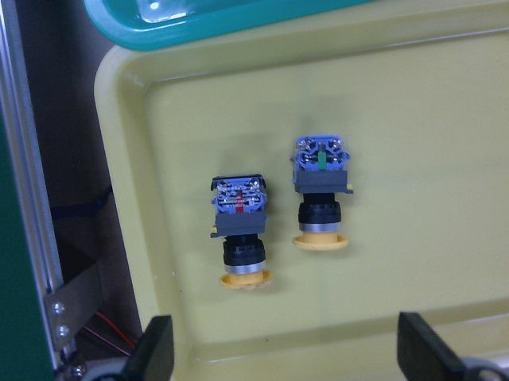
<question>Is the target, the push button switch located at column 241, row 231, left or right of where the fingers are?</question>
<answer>left</answer>
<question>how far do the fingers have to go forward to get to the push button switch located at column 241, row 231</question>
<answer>0.085 m</answer>
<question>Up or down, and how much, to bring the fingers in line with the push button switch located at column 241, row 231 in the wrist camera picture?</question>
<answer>up 0.024 m</answer>
